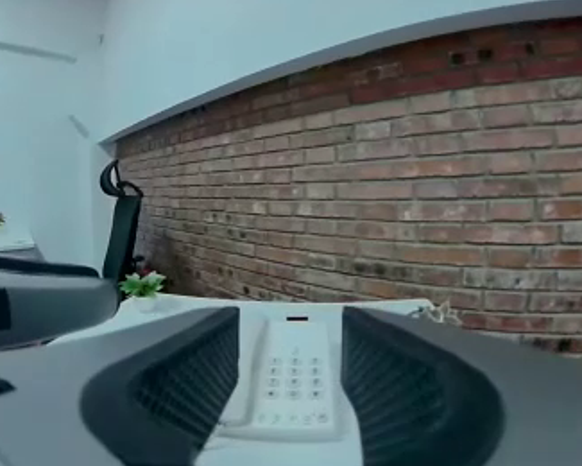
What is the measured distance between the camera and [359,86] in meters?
0.72

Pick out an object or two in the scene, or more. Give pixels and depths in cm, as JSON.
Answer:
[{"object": "desk telephone", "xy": [294, 379], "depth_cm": 36.3}]

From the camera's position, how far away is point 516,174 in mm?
537

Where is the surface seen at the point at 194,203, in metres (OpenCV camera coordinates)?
(-0.475, -0.135, 1.279)

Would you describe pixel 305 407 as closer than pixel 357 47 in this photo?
Yes

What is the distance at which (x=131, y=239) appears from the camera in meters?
1.04

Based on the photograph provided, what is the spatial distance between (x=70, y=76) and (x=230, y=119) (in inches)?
69.04

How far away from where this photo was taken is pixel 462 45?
0.53 m

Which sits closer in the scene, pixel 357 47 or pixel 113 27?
pixel 357 47

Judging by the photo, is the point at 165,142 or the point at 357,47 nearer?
the point at 357,47

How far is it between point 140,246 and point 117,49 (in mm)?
1439

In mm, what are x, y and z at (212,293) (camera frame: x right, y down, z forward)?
(-373, 294, 1285)

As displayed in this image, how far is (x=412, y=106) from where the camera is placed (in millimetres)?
648

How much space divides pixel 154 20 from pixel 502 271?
189.2cm

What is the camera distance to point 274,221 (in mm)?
990

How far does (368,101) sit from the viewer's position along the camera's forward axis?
0.71m

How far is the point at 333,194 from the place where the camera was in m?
0.83

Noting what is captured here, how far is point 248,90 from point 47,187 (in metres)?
1.79
